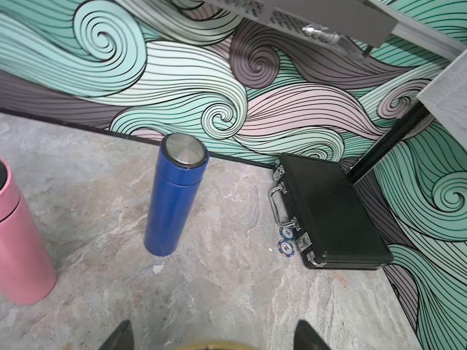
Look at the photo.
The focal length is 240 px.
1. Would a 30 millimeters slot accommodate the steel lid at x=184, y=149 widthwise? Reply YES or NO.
NO.
